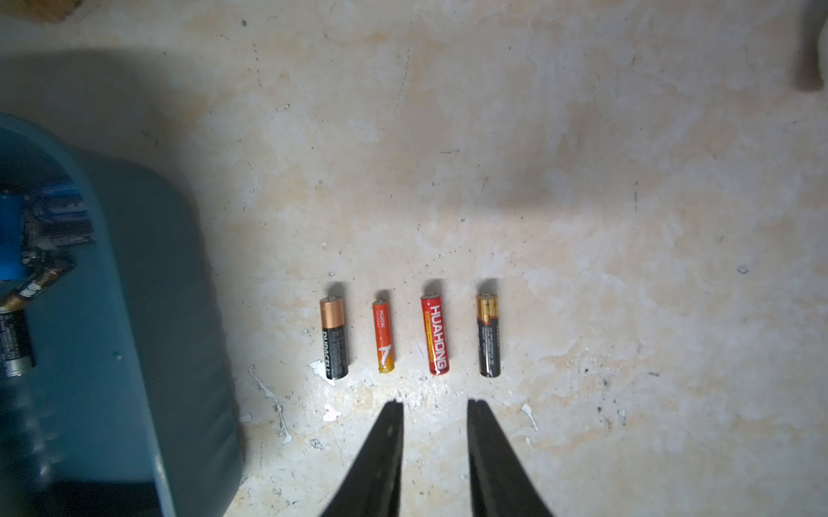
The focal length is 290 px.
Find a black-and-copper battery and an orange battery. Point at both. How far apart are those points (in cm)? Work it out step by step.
Black-and-copper battery: pixel (332, 306), depth ≈ 18.1 cm
Orange battery: pixel (381, 306), depth ≈ 18.4 cm
Offset in the image plane ≈ 3.0 cm
Depth offset = 18.4 - 18.1 = 0.3 cm
Distance = √(offset in the image plane² + depth offset²) = √(3.0² + 0.3²) = 3.0 cm
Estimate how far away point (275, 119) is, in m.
0.181
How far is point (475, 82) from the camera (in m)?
0.181
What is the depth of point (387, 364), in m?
0.187
